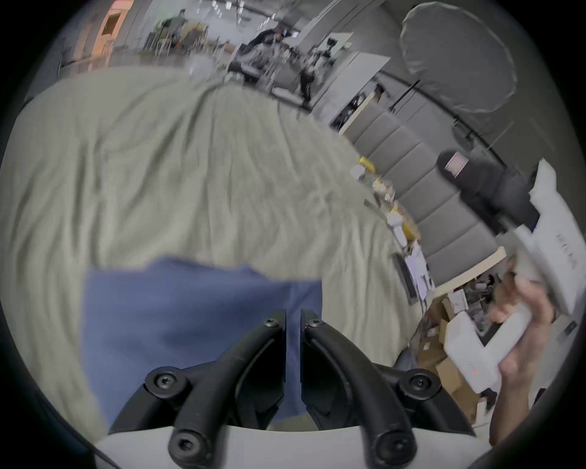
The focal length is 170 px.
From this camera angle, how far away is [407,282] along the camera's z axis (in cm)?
45.2

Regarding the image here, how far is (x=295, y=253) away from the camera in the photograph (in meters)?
0.27

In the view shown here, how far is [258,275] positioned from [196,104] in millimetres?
503

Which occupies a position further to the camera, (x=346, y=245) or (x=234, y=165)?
(x=346, y=245)

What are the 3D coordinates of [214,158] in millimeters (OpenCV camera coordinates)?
(-143, -139, 277)

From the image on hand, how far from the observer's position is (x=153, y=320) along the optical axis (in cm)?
11.3

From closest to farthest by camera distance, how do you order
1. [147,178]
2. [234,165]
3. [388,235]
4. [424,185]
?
[147,178]
[234,165]
[388,235]
[424,185]

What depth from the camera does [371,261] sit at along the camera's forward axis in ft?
1.28

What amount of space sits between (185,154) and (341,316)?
14.93 inches

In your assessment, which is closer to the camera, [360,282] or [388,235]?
[360,282]

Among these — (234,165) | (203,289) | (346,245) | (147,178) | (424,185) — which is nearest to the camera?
(203,289)

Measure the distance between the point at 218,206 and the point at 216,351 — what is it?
18.4 cm

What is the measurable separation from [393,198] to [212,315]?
901mm

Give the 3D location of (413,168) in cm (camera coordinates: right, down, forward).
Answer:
(60.0, -33.3, 69.6)

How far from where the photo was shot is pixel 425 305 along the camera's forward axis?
46.3cm

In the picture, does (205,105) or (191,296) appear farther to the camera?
(205,105)

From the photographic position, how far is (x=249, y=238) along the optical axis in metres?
0.23

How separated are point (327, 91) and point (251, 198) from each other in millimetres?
3418

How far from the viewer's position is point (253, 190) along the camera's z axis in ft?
0.96

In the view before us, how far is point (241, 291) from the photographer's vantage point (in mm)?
171

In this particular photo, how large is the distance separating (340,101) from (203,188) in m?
2.88

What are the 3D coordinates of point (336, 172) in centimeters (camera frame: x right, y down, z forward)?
(15.6, -22.4, 58.5)

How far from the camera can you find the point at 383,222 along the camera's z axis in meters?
0.58
